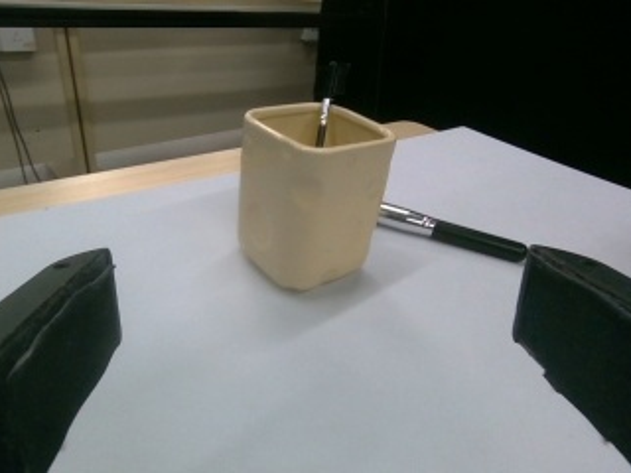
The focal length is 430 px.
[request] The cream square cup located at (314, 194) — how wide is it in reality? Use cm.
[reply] ~9.6 centimeters
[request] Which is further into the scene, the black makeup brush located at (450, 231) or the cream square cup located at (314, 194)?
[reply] the black makeup brush
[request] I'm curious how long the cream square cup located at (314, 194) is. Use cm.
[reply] ~14.1 centimeters
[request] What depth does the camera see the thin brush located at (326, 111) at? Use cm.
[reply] ~30.9 centimeters
